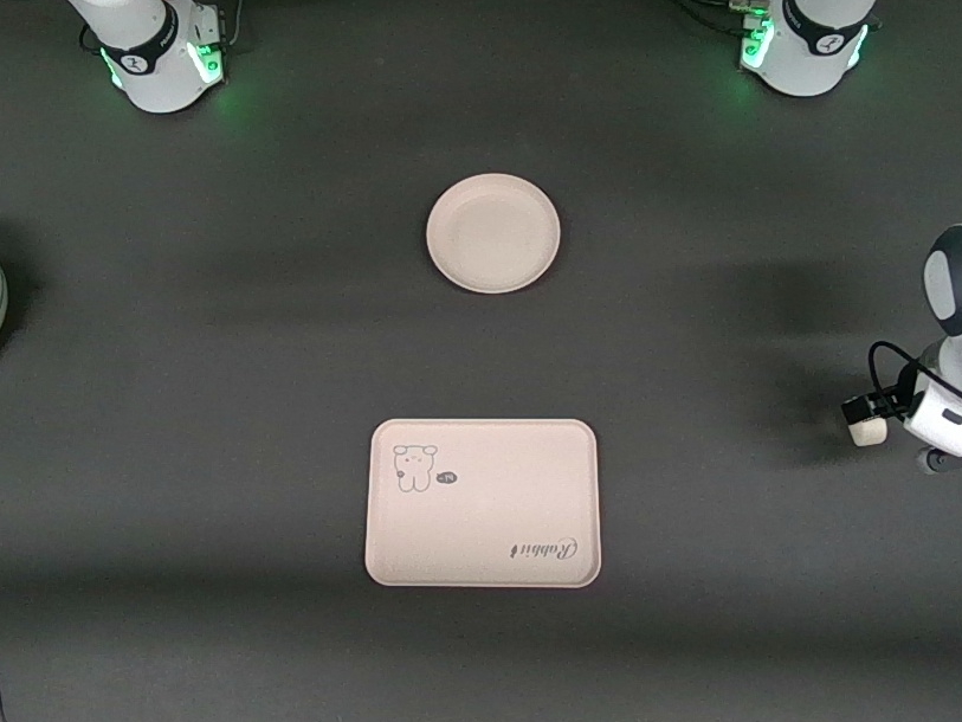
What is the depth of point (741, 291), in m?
1.11
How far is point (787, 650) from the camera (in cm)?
94.7
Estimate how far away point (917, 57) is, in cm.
124.1
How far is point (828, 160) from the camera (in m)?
1.18
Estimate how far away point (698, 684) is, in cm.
93.9
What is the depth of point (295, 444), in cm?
106.8
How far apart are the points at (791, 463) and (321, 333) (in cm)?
67.0
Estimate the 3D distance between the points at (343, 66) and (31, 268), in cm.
58.3
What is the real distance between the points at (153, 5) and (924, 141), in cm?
117.7
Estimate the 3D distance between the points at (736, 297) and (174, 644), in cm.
89.2
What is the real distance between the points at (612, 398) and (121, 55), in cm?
87.9
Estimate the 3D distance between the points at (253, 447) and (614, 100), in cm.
77.2
